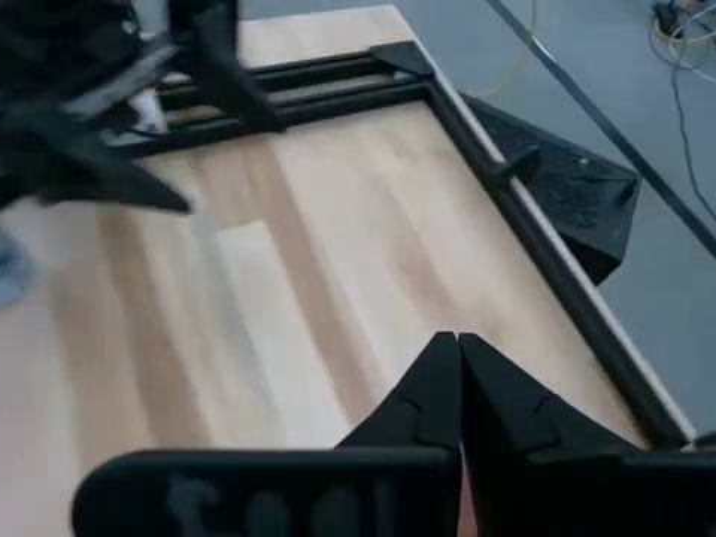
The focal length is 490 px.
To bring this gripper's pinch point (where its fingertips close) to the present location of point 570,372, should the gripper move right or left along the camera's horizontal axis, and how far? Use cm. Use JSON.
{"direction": "right", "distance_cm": 16.6}

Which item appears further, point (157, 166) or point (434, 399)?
point (157, 166)

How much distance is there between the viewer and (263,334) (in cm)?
40.6

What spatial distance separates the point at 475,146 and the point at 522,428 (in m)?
0.494

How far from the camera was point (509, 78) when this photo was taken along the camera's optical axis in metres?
1.995

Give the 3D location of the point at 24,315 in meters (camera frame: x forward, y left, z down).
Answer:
(0.398, 0.253, 0.036)

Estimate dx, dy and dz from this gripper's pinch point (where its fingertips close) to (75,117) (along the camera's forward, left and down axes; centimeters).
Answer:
(15.6, 16.6, -9.6)

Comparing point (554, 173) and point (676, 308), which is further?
point (676, 308)

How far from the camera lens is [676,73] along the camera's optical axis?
2139mm

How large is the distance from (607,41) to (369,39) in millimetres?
2179

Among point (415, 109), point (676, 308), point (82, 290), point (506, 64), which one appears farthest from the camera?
point (506, 64)

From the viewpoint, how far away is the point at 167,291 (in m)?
0.418

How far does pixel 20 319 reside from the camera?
0.395 meters

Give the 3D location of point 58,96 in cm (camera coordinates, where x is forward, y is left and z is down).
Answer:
(27.2, 15.6, -9.1)

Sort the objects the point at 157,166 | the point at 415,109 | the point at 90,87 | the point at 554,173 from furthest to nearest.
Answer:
the point at 554,173
the point at 415,109
the point at 157,166
the point at 90,87

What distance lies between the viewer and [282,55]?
22.03 inches

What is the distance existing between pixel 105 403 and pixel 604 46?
2.554m

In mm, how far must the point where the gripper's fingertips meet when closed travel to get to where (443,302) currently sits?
334

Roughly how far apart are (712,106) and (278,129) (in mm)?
2482

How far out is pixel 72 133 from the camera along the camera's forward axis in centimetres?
25.0

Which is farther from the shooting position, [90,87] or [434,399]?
[90,87]

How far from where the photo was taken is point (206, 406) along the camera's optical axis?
1.226ft

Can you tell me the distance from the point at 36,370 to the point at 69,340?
2.8cm

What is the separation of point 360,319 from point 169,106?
0.291 metres

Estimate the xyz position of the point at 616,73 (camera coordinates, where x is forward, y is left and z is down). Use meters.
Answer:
(2.089, -1.183, -0.892)

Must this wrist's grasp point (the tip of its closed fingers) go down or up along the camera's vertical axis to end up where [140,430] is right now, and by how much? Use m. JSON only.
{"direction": "down", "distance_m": 0.097}

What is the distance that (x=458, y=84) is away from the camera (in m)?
1.941
